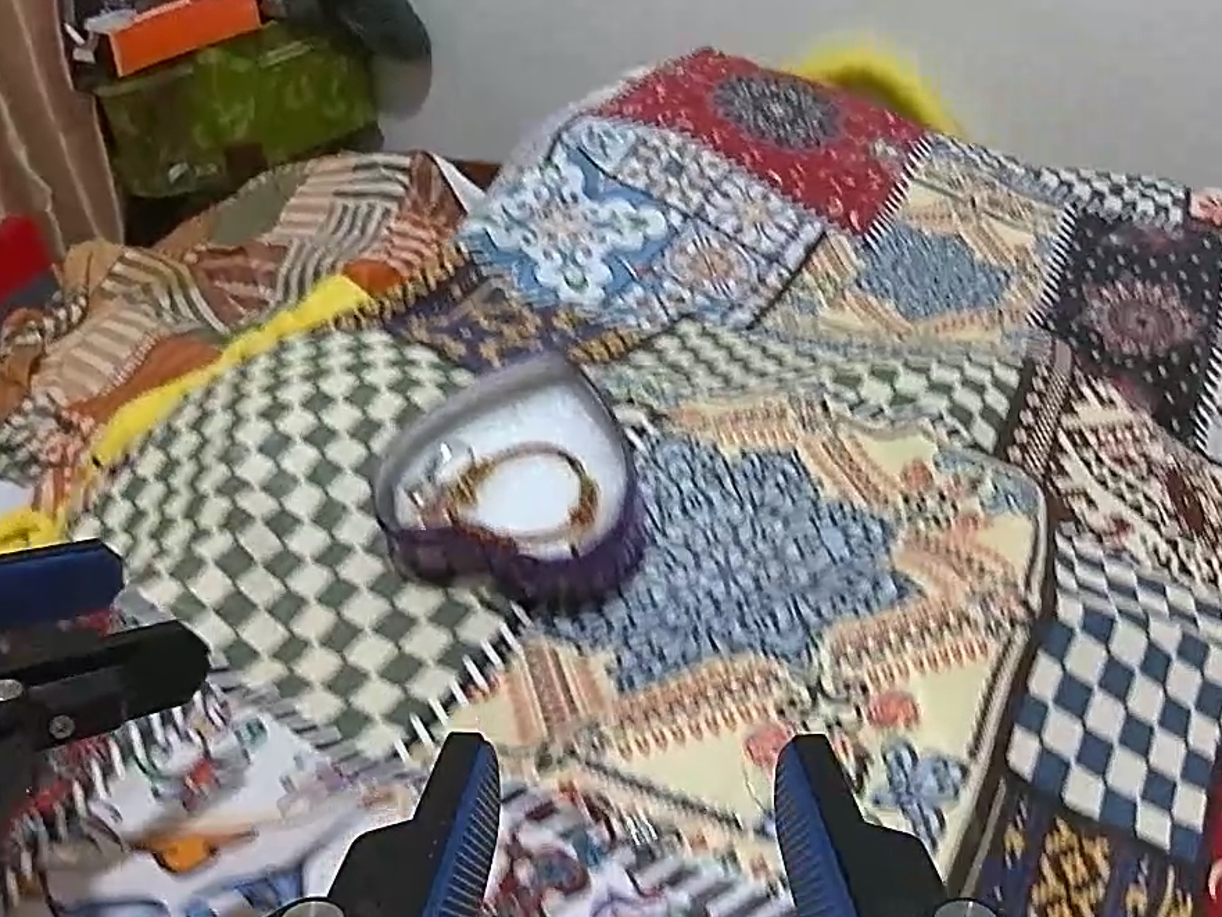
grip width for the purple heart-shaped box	9.8cm
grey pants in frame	no
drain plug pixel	drain plug not found
